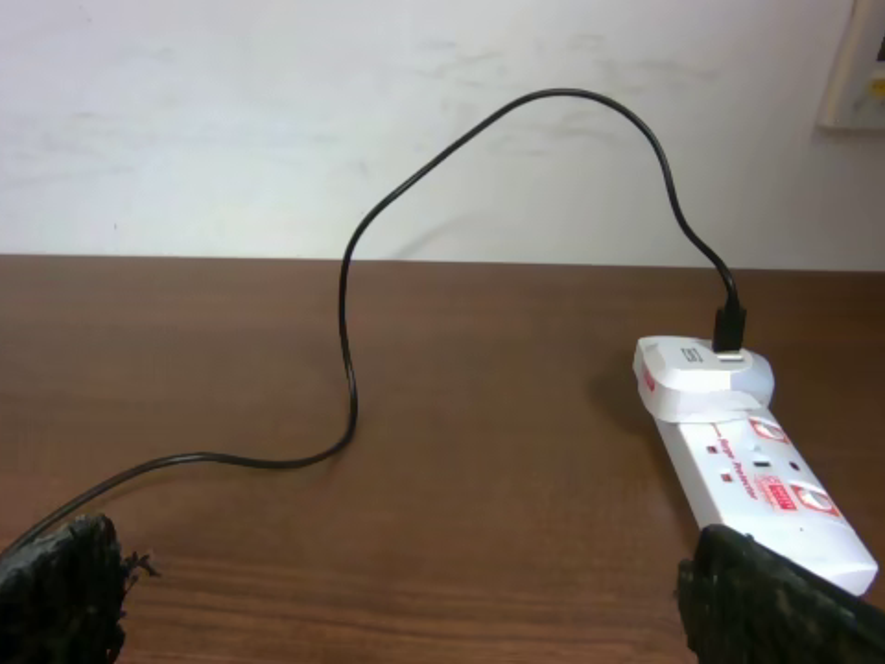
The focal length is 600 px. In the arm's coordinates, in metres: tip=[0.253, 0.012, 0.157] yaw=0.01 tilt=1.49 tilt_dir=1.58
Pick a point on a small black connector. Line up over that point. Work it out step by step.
Small black connector: at (732, 314)
Where the gripper would land: below the image
Offset right in the image ≈ 0.183 m
Offset up in the image ≈ 0.239 m
Image right, in the arm's axes = (cos(yaw), sin(yaw)) = (cos(0.01), sin(0.01)) = (1.000, 0.010)
Image up, in the arm's axes = (-sin(yaw), cos(yaw)) = (-0.010, 1.000)
Move = offset right * image right + offset up * image up = 0.183 * (1.000, 0.010) + 0.239 * (-0.010, 1.000) = (0.181, 0.241) m
New position = tip + move = (0.253, 0.012) + (0.181, 0.241) = (0.434, 0.253) m
Length of the move = sqrt(0.181^2 + 0.241^2) = 0.301 m
Lined up before the move (within 0.02 m)? 0.301 >= 0.02, so no
